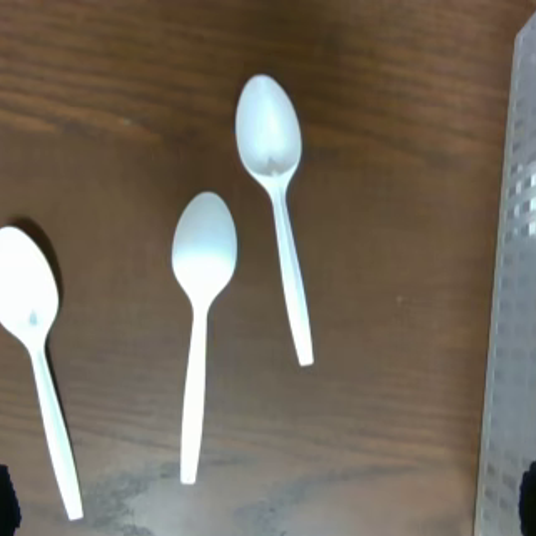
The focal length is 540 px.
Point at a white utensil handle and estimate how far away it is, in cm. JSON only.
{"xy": [62, 460], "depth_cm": 30.9}
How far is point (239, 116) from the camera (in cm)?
31.8
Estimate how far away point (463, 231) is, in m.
0.33
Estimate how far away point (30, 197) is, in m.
0.32
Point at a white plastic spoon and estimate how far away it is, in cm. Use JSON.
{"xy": [202, 244], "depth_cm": 31.5}
